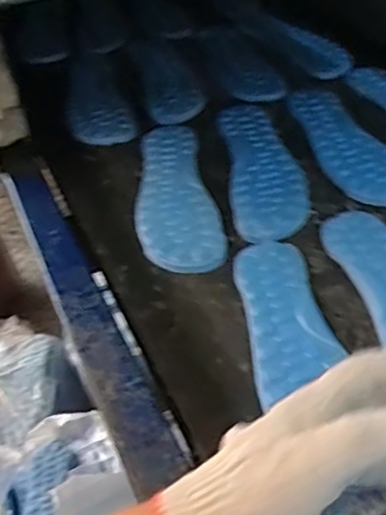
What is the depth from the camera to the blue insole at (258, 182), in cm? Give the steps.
Edge pixels: (255, 105), (276, 240)
Real size across the view ≈ 15.8 cm
Size in the image = √((276 − 255)² + (240 − 105)²) = 137 px
Focal length ≈ 610 px
Depth = focal length × real size ÷ size in the image = 610 × 15.8 ÷ 137 = 70.4 cm
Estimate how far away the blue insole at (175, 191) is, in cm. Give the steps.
Edge pixels: (154, 129), (198, 273)
Real size across the view ≈ 16.6 cm
Size in the image = √((198 − 154)² + (273 − 129)²) = 151 px
Depth = focal length × real size ÷ size in the image = 610 × 16.6 ÷ 151 = 67.1 cm
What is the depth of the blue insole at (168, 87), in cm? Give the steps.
Edge pixels: (142, 41), (184, 123)
Real size across the view ≈ 13.3 cm
Size in the image = √((184 − 142)² + (123 − 41)²) = 92 px
Depth = focal length × real size ÷ size in the image = 610 × 13.3 ÷ 92 = 88.2 cm
